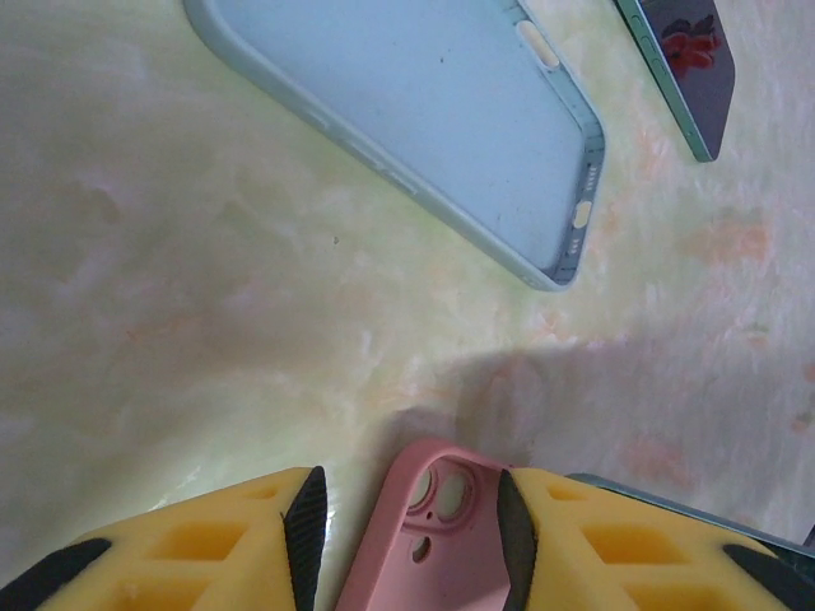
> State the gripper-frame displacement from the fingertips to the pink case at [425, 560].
right: 0.2 inches, down: 2.6 inches and forward: 0.9 inches
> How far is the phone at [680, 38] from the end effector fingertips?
10.1 inches
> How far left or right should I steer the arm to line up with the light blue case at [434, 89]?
right: 0.2 inches
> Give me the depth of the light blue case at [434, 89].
5.7 inches
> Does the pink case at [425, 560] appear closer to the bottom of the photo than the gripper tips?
yes
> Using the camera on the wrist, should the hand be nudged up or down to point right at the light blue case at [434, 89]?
up
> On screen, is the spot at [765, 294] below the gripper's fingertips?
no
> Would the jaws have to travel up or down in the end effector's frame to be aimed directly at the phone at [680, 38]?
up
